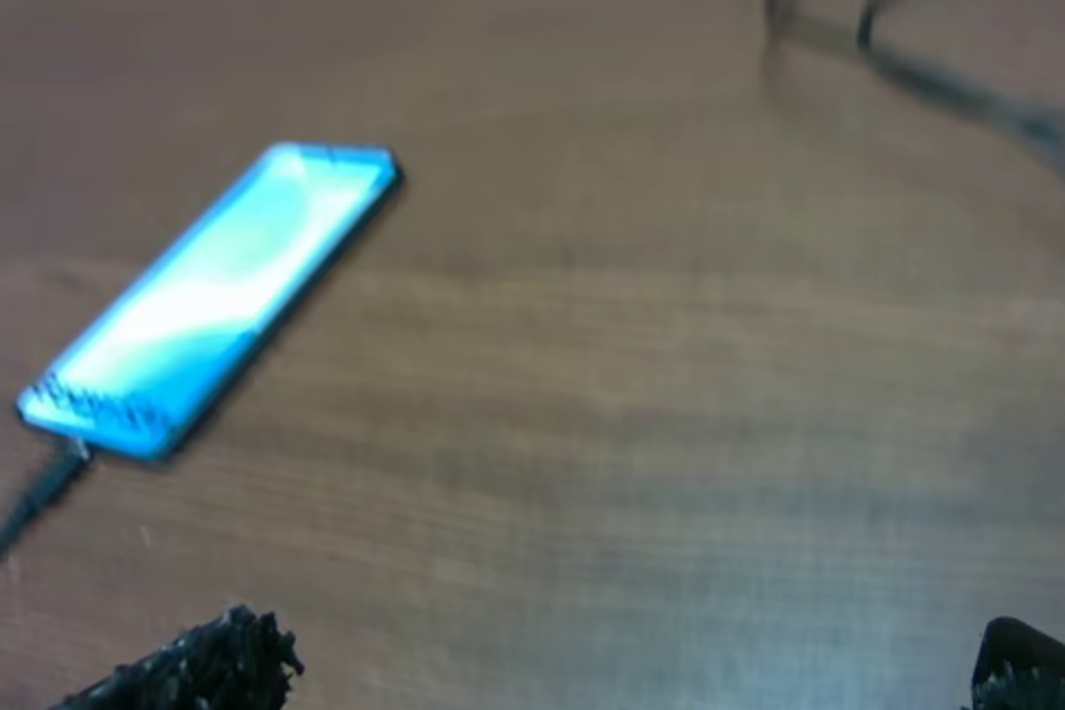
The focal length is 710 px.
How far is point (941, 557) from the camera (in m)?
0.172
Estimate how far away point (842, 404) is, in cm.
20.3
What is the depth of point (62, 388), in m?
0.251
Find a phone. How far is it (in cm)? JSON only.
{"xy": [126, 391], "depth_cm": 24.5}
